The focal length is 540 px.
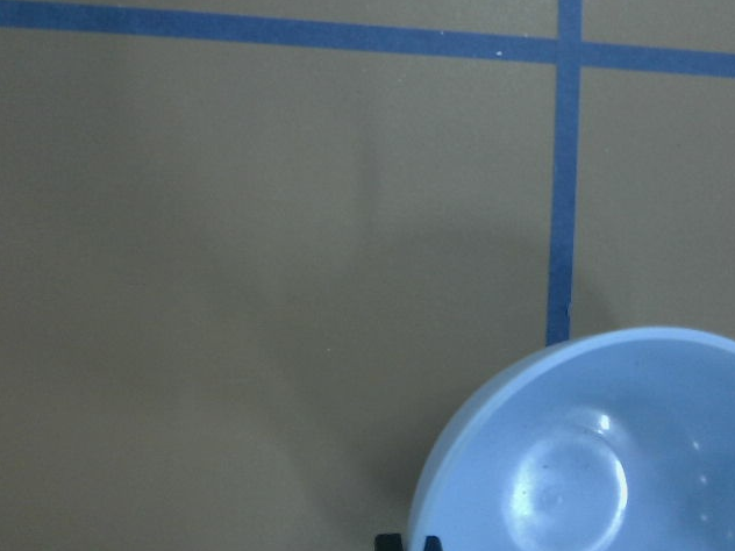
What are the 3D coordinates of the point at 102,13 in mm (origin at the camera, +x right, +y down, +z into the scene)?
(-99, -98, 201)

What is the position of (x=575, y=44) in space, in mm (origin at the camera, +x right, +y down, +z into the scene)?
(84, -94, 219)

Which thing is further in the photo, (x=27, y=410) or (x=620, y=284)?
(x=620, y=284)

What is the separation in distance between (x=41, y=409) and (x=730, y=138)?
297mm

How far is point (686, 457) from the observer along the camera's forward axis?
19.8 cm

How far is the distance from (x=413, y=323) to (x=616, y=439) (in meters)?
0.089

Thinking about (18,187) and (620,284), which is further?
(620,284)

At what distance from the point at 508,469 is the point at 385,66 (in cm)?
16.2

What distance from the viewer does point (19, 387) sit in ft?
0.657

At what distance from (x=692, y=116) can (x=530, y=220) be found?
3.23 inches

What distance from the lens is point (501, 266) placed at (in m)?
0.220

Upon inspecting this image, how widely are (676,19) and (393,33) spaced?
0.392ft

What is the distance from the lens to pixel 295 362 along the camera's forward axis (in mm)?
214

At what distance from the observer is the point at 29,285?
7.85 inches

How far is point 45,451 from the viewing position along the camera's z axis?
0.672 feet

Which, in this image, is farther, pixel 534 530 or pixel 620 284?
pixel 620 284

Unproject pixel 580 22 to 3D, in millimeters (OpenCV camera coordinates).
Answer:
(87, -103, 220)

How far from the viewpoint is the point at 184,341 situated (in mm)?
209

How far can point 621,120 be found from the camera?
222 mm

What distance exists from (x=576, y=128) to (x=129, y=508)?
0.766 feet

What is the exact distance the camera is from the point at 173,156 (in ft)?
0.680
